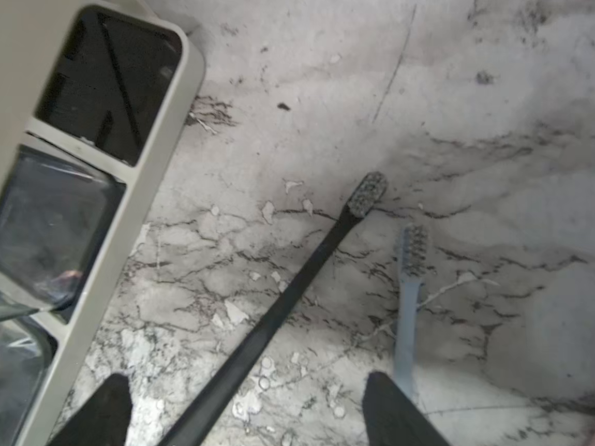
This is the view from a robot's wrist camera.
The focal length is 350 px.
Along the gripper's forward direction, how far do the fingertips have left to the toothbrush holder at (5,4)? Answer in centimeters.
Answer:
Approximately 4.5 cm.
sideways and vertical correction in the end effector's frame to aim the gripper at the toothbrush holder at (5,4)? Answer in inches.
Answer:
2.7 in left; 3.5 in up.
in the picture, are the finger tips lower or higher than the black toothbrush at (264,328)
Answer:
Lower.
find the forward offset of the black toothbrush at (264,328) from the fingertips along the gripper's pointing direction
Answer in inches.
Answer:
Approximately 2.2 in.
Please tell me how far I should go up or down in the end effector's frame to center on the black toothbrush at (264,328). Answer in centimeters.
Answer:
3.3 cm down.
